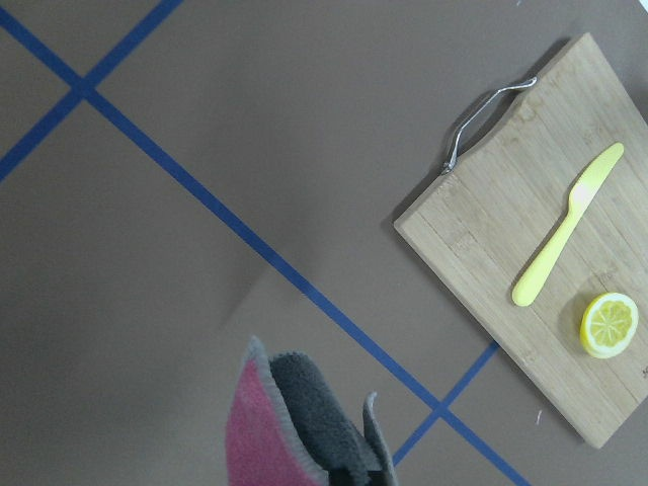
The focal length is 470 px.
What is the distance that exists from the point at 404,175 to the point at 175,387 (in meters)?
0.252

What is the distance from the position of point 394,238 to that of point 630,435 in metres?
0.357

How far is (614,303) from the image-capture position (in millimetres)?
430

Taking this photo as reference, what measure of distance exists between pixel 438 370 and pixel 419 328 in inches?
1.81

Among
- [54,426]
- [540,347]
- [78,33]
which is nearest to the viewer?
[78,33]

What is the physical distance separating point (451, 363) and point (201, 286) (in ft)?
0.771

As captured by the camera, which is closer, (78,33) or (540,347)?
(78,33)

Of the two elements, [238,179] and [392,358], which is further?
[392,358]

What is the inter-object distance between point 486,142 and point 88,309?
0.342 m

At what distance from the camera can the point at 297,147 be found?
0.370 metres

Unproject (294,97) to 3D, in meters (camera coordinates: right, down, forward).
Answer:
(-0.023, -0.114, 0.363)

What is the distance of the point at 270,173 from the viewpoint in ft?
1.205

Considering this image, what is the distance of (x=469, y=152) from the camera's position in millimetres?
399

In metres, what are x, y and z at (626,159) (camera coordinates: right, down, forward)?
(0.279, -0.080, 0.434)

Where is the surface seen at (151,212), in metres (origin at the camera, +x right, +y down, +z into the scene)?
(-0.128, -0.025, 0.349)

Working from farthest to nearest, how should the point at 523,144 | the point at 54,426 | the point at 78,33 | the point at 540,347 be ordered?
the point at 540,347
the point at 523,144
the point at 54,426
the point at 78,33

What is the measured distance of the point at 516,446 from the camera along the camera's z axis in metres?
0.466

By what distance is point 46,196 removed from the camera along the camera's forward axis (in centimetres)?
33.0

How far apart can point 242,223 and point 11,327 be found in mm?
180

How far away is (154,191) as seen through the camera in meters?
0.348

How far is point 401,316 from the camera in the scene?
413 millimetres

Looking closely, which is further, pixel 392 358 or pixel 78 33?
pixel 392 358

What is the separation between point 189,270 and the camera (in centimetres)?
36.2
